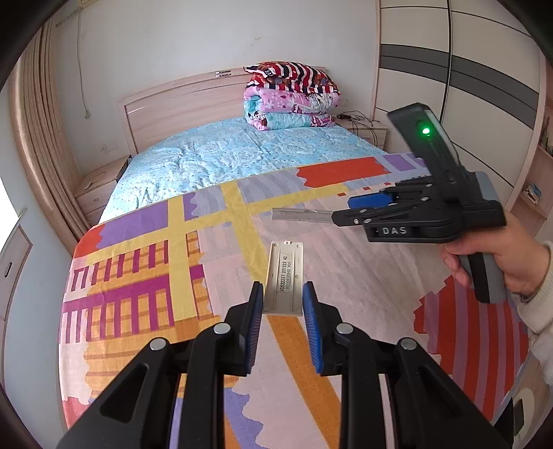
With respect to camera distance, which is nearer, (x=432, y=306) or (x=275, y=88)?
(x=432, y=306)

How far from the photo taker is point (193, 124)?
144.9cm

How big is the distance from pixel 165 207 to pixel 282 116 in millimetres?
1276

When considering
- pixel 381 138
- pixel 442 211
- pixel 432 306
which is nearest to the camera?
pixel 442 211

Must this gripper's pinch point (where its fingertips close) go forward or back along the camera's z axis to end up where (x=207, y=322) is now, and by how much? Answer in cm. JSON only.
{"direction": "forward", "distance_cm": 4.5}

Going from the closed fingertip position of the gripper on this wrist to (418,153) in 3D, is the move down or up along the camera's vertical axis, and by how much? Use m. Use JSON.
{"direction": "up", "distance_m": 0.093}

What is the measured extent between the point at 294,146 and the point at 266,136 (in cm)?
23.9

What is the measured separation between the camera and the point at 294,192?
0.307 meters

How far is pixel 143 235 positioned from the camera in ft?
0.820

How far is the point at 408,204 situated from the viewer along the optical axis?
0.501 ft

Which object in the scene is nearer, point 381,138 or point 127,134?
point 127,134

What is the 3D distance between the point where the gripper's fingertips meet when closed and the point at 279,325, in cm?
6.3

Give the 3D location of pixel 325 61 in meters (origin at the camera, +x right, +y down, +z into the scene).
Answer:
(0.390, -1.574, 1.405)

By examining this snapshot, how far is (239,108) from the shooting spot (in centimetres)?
151.5

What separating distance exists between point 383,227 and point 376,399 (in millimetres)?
132

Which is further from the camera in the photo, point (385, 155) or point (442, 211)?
point (385, 155)

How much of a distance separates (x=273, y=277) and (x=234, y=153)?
3.406 ft

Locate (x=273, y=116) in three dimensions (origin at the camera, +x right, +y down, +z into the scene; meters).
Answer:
(-0.063, -0.812, 1.272)

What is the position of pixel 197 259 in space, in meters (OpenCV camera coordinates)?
(-0.096, 0.026, 0.226)

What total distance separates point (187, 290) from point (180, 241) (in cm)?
7.3

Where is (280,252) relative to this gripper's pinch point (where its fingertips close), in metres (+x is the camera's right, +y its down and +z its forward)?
(-0.001, -0.023, 0.019)

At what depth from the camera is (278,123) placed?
129.8 centimetres

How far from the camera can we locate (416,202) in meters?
0.150

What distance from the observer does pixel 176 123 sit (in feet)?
4.535

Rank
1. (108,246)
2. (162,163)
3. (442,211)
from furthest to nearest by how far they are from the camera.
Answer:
(162,163), (108,246), (442,211)

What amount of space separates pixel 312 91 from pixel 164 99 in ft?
3.714

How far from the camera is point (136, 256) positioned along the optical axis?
22.5 centimetres
